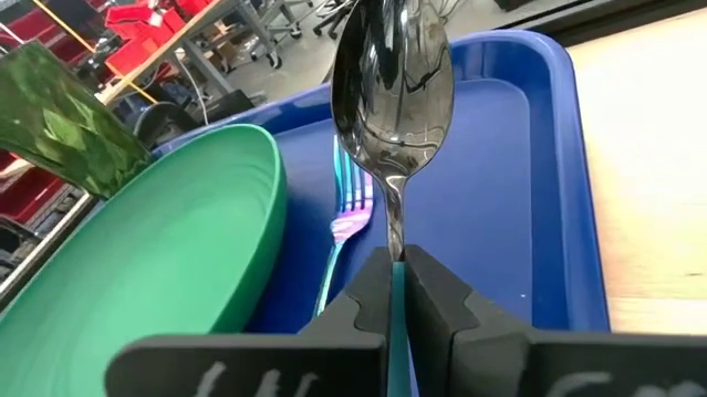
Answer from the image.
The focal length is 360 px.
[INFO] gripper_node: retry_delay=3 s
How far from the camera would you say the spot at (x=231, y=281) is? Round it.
21 cm.
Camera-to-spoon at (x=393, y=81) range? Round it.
11 cm.
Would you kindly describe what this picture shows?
A dark gripper holds a shiny spoon above a blue tray with an iridescent fork in it, beside a green dish and a light wooden surface, with a cluttered room in the background.
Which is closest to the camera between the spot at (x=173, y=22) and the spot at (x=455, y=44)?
The spot at (x=455, y=44).
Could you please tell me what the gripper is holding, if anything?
The gripper is holding a shiny metal spoon.
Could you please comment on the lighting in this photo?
The scene is brightly lit, with clear reflections on the shiny metal.
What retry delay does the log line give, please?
3 s
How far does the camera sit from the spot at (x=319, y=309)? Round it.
16 cm.
